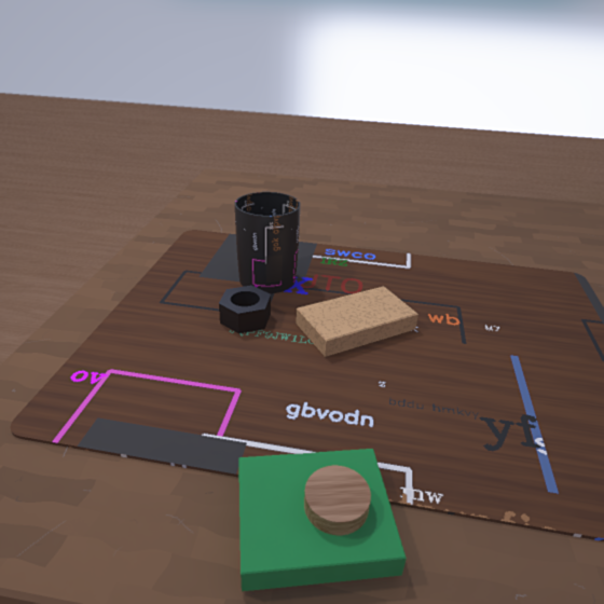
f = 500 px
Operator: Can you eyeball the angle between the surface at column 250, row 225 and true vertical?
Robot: 0°
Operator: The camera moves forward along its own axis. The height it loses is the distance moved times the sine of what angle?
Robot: 33°
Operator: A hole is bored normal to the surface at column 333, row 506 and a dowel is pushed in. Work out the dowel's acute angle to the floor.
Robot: 90°
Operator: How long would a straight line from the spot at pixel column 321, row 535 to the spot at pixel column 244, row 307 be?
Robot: 16.7 cm
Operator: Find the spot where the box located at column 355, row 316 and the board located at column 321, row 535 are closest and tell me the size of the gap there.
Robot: 8.6 cm
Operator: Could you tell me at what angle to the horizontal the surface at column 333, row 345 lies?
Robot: 90°
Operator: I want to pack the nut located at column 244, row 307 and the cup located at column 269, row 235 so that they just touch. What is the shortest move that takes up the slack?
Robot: 1.7 cm
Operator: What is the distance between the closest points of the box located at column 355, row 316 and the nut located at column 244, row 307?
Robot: 2.0 cm
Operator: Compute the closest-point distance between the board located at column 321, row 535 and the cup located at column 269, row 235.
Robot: 16.5 cm
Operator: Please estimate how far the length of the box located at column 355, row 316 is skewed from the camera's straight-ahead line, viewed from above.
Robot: 61°
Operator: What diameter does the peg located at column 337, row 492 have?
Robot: 2.8 cm
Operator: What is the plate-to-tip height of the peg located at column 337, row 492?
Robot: 0.9 cm
